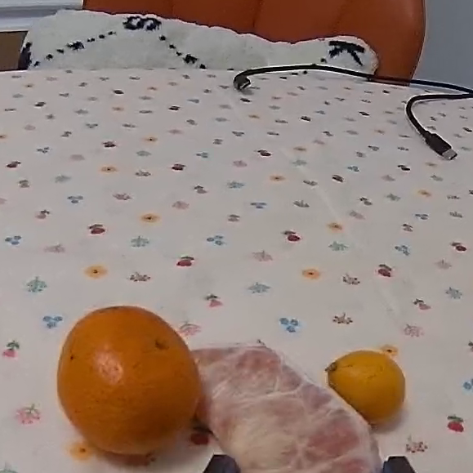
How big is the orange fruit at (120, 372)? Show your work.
Physical size ≈ 4.1 cm
Edges: (81, 319), (170, 439)
Apparent size = √((170 − 81)² + (439 − 319)²) = 149 px
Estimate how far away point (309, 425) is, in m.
0.16
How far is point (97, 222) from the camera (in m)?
0.25
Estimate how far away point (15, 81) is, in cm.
36.5
